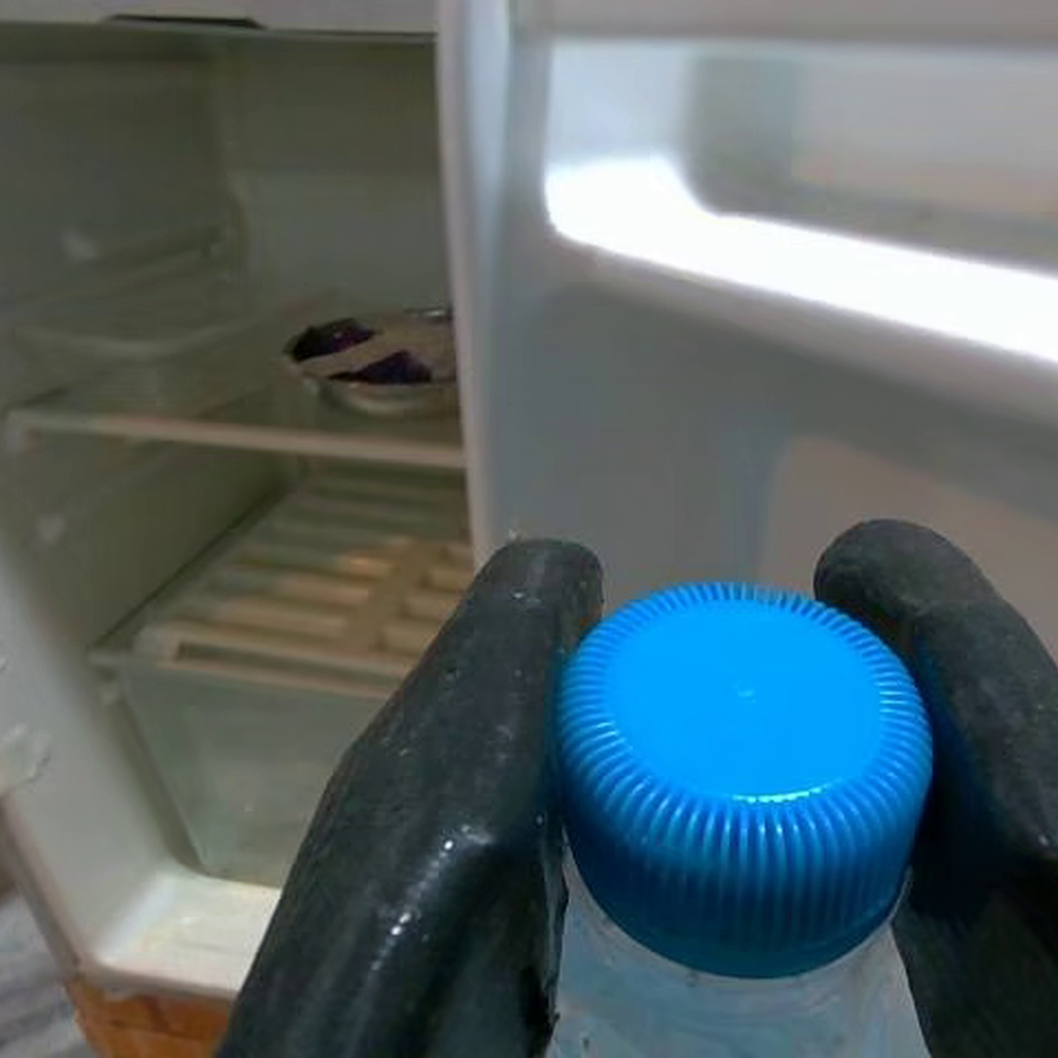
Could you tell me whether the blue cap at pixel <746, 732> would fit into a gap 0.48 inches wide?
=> no
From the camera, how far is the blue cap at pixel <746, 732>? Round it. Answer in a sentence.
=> The blue cap at pixel <746, 732> is at a depth of 3 inches.
